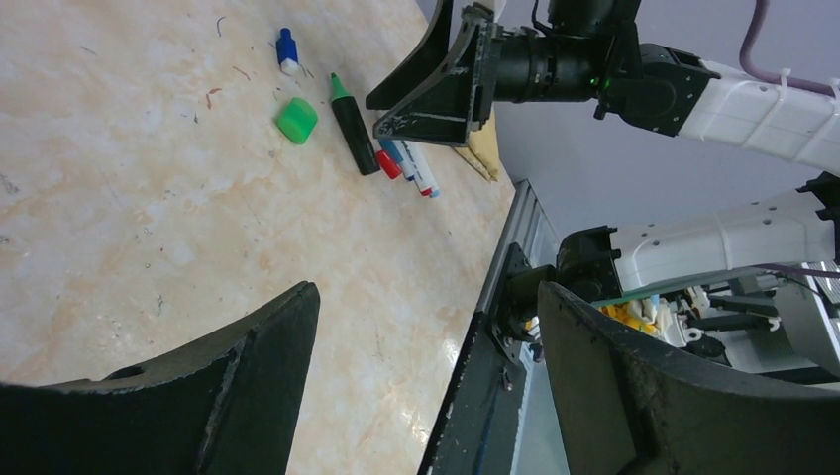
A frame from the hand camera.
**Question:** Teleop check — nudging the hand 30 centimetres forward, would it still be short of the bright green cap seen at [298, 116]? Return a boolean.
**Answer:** False

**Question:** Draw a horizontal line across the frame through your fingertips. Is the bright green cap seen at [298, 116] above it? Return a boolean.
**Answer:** True.

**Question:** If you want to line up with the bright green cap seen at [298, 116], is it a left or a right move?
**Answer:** Left.

